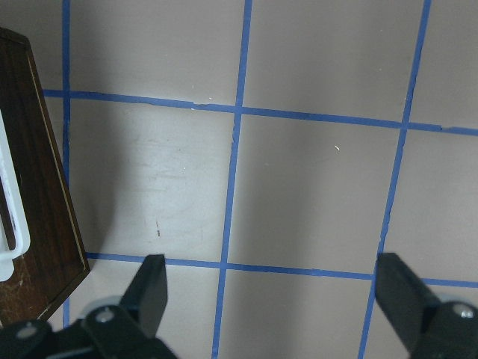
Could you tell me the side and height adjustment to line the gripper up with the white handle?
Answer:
Left by 23.9 cm / up by 0.9 cm.
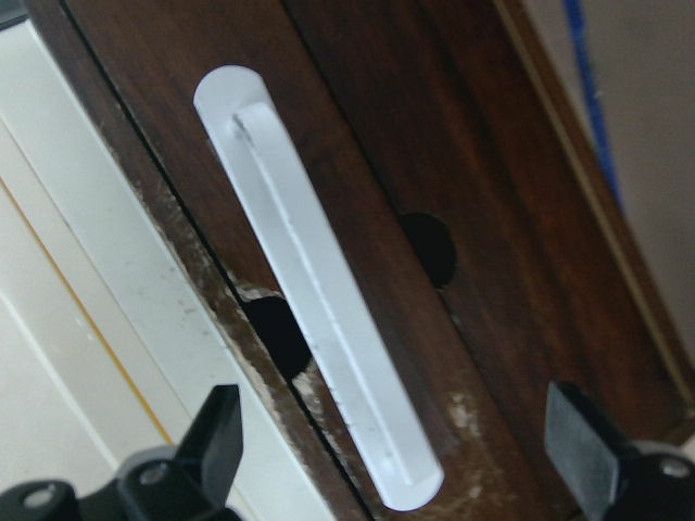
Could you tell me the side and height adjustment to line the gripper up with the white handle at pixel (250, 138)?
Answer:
Left by 5.1 cm / up by 7.5 cm.
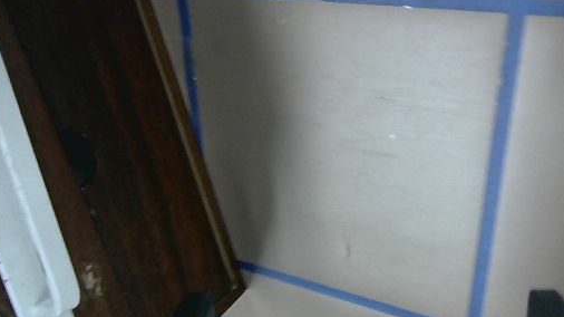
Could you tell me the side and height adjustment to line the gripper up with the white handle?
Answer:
Left by 18.4 cm / up by 1.3 cm.
